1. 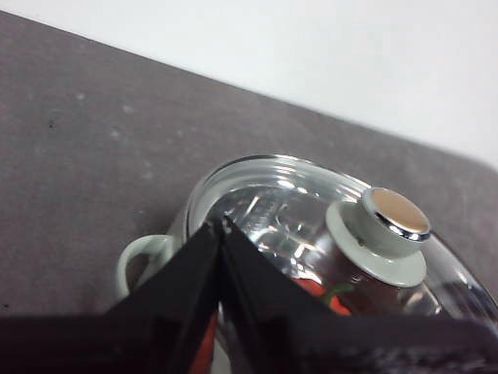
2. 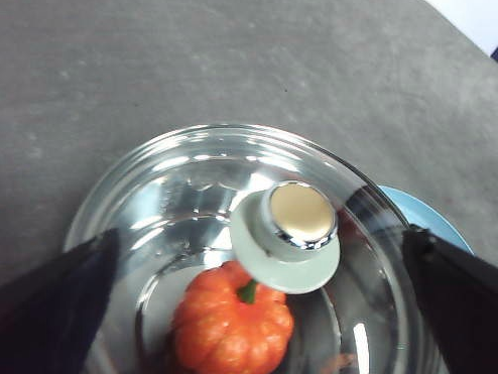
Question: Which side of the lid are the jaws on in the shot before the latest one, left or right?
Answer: left

